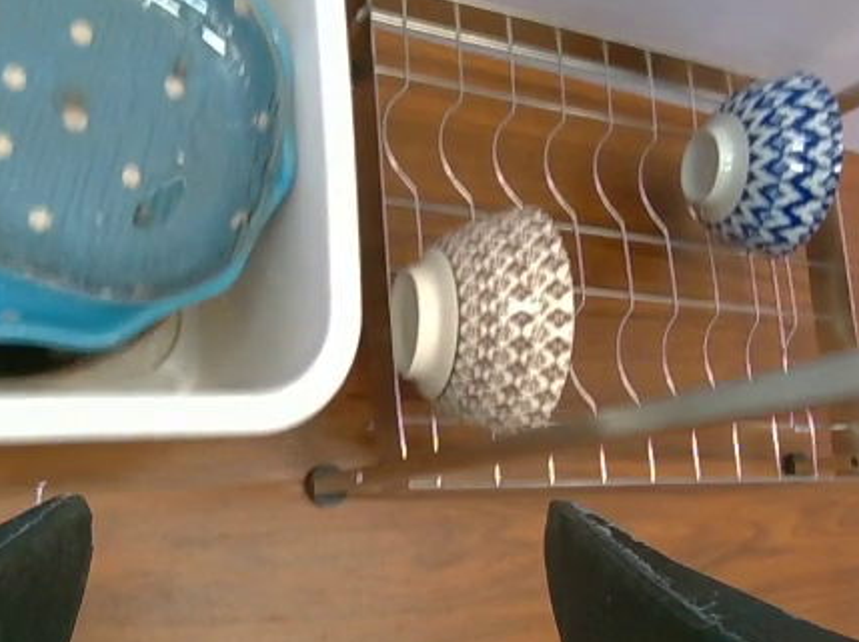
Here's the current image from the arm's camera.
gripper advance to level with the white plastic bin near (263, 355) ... 14 centimeters.
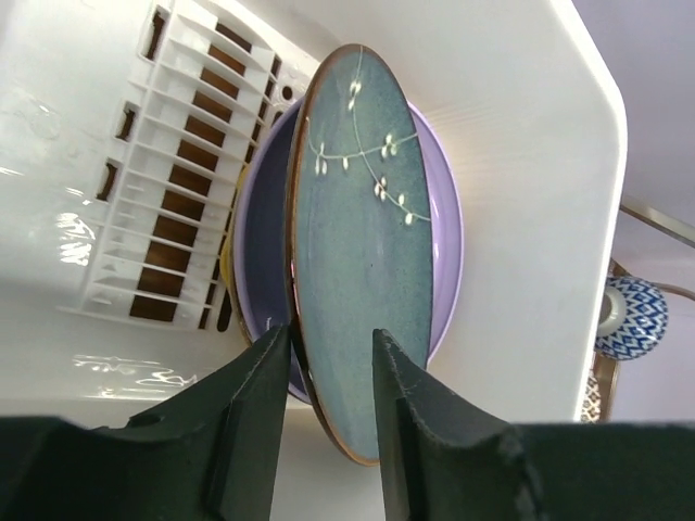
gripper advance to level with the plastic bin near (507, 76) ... 18 centimeters.
